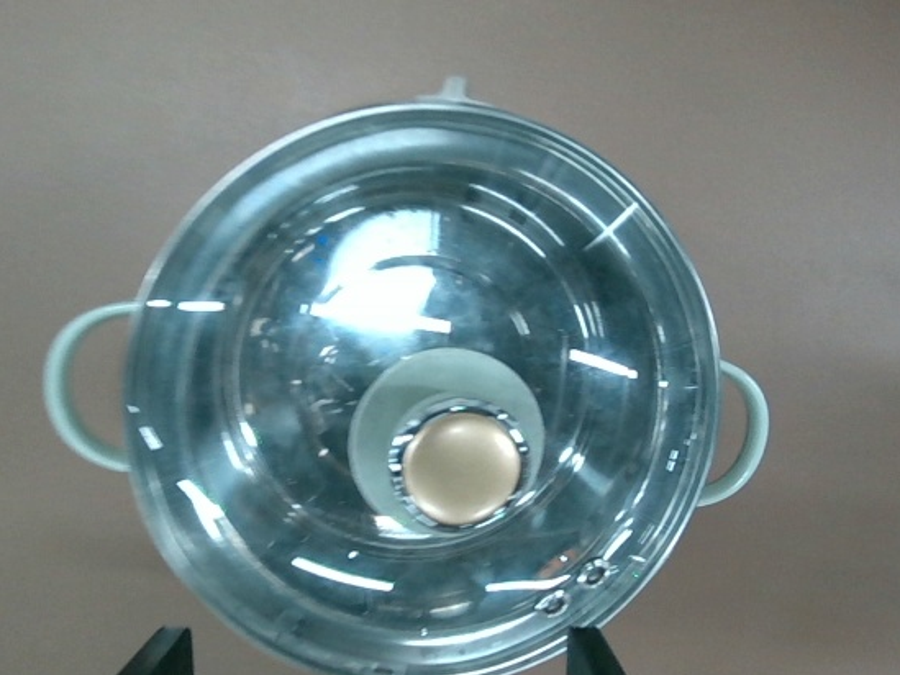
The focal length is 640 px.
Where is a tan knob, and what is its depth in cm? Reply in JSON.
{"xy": [461, 462], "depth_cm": 20.5}
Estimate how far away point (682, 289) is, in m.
0.272
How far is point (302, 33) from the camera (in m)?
0.343
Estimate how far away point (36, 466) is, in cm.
37.5
